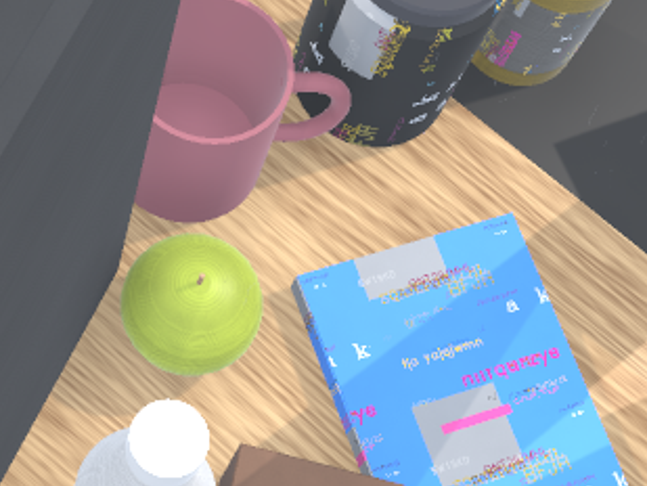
Q1. camera to the spot at pixel x=526, y=277 distance pls
1: 95.4 centimetres
2: 65.3 centimetres
3: 44.8 centimetres
4: 30.7 centimetres
A1. 1: 95.4 centimetres

Q2. Distance of the mug @ x=222, y=99 relative to the spot at pixel x=132, y=187?
1: 17.2 centimetres
2: 6.4 centimetres
3: 10.5 centimetres
4: 28.2 centimetres
A2. 1: 17.2 centimetres

Q3. At what distance from the camera does the jar @ x=405, y=1 appear?
1: 84.4 centimetres
2: 44.5 centimetres
3: 23.4 centimetres
A3. 1: 84.4 centimetres

Q4. Give me the depth of the mug @ x=222, y=99.
1: 50.7 centimetres
2: 97.2 centimetres
A4. 2: 97.2 centimetres

Q5. For the log: distance between the spot at pixel x=474, y=63 and the jar @ x=405, y=1?
1: 17.7 centimetres
2: 25.3 centimetres
A5. 1: 17.7 centimetres

Q6. What is the depth value of the spot at pixel x=493, y=405?
1: 17.3 centimetres
2: 52.9 centimetres
3: 30.2 centimetres
4: 92.5 centimetres
A6. 4: 92.5 centimetres

